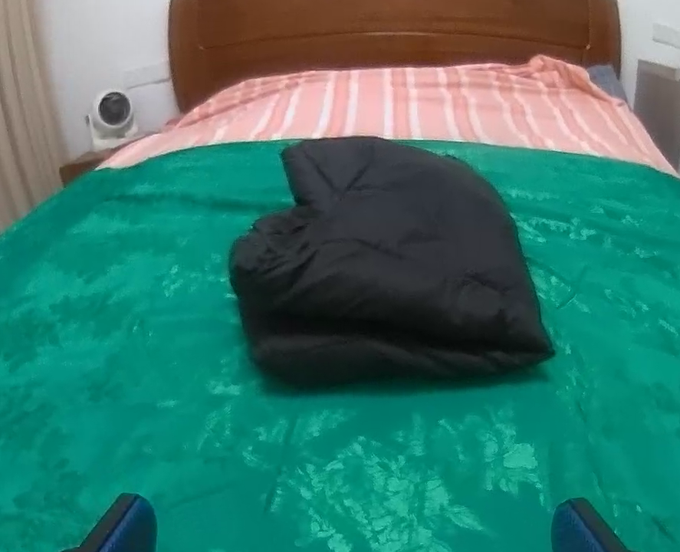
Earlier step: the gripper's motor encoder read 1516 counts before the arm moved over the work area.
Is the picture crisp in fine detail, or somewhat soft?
Somewhat soft
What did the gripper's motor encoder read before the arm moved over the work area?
1516 counts
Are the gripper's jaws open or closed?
Open
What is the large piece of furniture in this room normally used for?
Sleeping
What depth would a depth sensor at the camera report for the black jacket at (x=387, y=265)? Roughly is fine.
17 inches
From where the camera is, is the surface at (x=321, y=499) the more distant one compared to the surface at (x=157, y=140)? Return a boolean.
False
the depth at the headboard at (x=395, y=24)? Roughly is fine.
68 inches
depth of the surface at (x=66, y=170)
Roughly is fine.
76 inches
